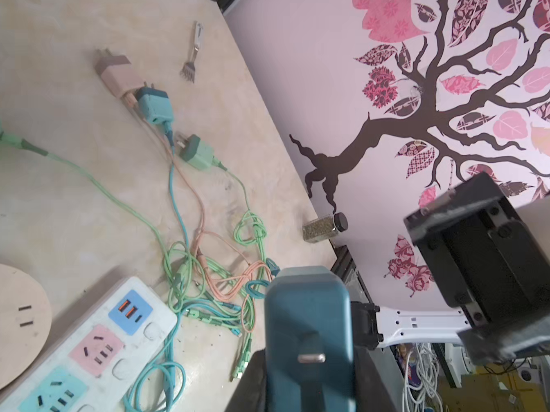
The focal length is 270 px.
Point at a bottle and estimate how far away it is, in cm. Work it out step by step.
Pixel: (328, 226)
Edges: (302, 235), (346, 220)
Size in pixels = √((346 − 302)² + (235 − 220)²) = 46 px
Actual size ≈ 11.6 cm
Depth = focal length × actual size / size in pixels = 270 × 11.6 / 46 = 68.1 cm
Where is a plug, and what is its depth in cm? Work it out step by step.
Pixel: (116, 71)
Edges: (103, 81), (130, 63)
Size in pixels = √((130 − 103)² + (81 − 63)²) = 32 px
Actual size ≈ 4.4 cm
Depth = focal length × actual size / size in pixels = 270 × 4.4 / 32 = 37.1 cm
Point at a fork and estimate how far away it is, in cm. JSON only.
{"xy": [189, 71], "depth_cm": 53.0}
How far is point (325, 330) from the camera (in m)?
0.08
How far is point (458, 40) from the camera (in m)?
0.58
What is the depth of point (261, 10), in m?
0.73
